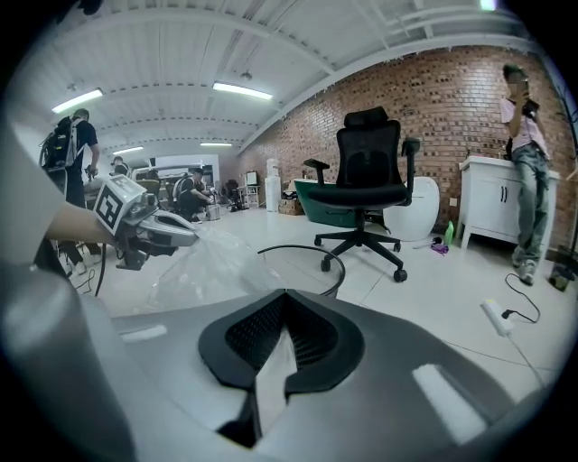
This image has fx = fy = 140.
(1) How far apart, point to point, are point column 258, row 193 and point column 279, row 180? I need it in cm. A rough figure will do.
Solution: 148 cm.
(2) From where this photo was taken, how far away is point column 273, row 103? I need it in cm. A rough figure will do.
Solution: 278 cm.
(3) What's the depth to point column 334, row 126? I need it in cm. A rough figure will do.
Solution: 196 cm.
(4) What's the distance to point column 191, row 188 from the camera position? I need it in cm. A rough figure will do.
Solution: 235 cm.
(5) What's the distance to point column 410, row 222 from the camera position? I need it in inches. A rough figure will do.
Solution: 40 in.
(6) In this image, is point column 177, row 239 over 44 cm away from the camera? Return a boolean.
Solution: False
